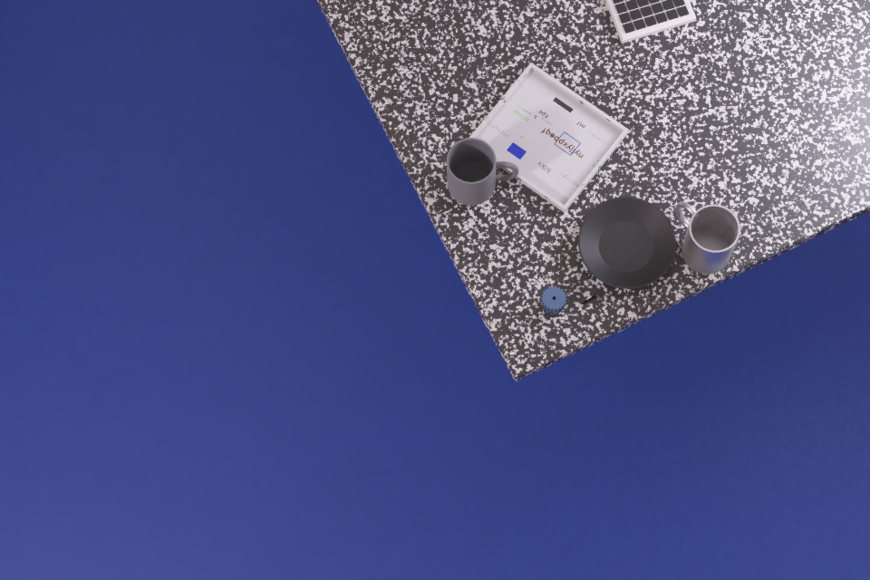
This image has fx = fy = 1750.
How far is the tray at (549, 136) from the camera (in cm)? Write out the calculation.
True size ≈ 20.0 cm
Endpoints: (501, 98), (596, 173)
Apparent size = √((596 − 501)² + (173 − 98)²) = 121 px
Distance from the camera = focal length × true size ÷ apparent size = 1750 × 20.0 ÷ 121 = 289.3 cm
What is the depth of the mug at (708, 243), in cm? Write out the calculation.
True size ≈ 11.0 cm
Endpoints: (708, 205), (708, 273)
Apparent size = 273 − 205 = 68 px
Distance from the camera = focal length × true size ÷ apparent size = 1750 × 11.0 ÷ 68 = 283.1 cm
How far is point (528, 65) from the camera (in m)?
2.881
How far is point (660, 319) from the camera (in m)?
3.701
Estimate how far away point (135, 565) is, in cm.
356.5
